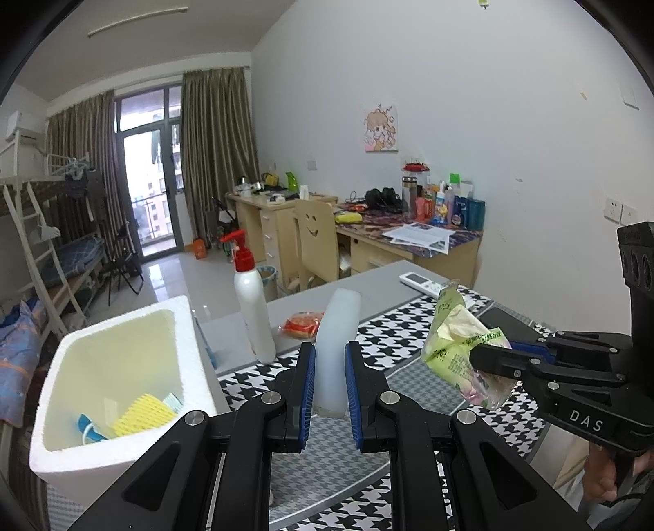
(1) Where in the image can you see the red snack packet?
Solution: 301,325
(2) Need depth of the yellow sponge from the camera.
Solution: Looks like 17.5 cm.
